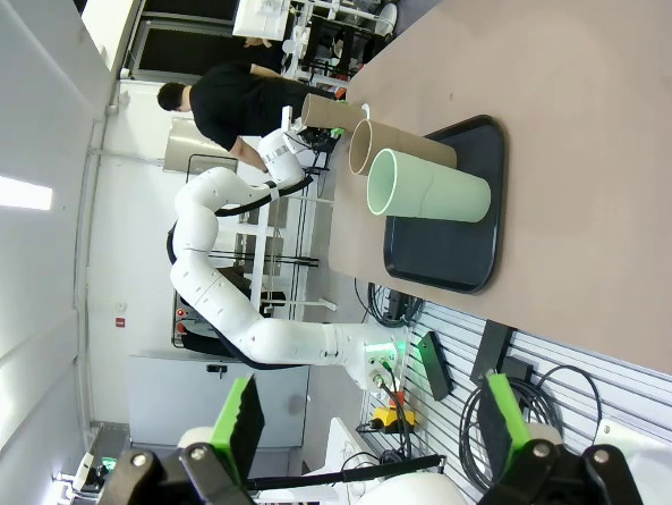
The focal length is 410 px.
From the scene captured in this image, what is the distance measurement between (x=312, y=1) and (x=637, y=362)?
3333mm

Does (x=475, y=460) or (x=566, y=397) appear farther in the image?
(x=475, y=460)

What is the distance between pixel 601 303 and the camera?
353 mm

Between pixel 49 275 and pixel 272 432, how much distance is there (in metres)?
2.968

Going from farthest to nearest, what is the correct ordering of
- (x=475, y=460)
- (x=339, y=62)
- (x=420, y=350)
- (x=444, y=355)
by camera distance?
(x=339, y=62)
(x=420, y=350)
(x=444, y=355)
(x=475, y=460)

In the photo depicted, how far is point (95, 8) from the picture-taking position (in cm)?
337.5

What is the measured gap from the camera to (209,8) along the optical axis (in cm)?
428.2

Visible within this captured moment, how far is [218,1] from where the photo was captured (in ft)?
14.106

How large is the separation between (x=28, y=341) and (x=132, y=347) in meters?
1.696

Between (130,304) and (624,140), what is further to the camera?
(130,304)

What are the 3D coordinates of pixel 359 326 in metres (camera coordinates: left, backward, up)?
(-0.063, -1.060, -0.194)

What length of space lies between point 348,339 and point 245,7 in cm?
294.5

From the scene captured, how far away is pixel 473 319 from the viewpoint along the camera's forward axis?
0.782 metres

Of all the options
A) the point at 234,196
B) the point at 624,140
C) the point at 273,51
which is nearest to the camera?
the point at 624,140

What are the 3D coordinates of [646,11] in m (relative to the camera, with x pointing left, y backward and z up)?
(-0.327, -0.283, 0.263)

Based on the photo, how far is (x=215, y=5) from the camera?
4295mm

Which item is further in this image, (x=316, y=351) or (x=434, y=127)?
(x=316, y=351)

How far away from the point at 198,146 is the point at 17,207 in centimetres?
229.2

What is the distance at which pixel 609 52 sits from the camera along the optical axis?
0.342 m

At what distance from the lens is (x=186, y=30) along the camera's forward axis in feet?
13.842

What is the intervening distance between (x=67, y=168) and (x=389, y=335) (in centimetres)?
341.9

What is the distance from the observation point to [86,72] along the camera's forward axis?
9.847 feet

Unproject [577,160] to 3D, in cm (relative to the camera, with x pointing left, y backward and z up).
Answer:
(-27.2, -39.6, 10.7)
